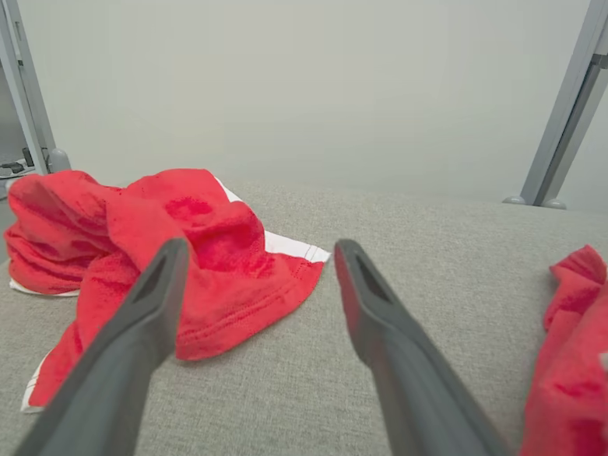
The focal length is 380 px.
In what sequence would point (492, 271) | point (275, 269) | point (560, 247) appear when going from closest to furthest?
point (275, 269) → point (492, 271) → point (560, 247)

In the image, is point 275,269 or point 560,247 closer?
point 275,269

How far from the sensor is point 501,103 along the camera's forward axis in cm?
62.9

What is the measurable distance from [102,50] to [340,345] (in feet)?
2.387

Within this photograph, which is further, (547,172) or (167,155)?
(167,155)

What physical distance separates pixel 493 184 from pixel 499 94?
160mm

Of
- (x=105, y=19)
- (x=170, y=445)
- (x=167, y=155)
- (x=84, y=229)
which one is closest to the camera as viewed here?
(x=170, y=445)

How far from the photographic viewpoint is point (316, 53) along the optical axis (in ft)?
2.069

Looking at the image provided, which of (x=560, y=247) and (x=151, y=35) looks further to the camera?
(x=151, y=35)

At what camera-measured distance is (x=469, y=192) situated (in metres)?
0.714

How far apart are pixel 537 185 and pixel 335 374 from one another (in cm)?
63.4

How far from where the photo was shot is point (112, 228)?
217 millimetres

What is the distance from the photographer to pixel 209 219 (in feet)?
0.930

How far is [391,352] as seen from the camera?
0.242ft

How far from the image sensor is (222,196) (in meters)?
0.350

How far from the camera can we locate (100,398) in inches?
2.80

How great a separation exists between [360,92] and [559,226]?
38.6cm

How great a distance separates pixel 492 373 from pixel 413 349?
19.1 centimetres

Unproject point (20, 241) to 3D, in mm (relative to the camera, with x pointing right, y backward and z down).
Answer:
(-224, -279, 11)

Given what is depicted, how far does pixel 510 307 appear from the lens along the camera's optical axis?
0.903 feet

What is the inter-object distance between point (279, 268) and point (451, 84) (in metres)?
0.498

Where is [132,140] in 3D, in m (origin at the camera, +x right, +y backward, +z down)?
(-0.365, -0.776, -0.185)

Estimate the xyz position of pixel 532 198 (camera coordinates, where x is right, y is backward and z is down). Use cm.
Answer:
(40.7, -70.8, -5.2)
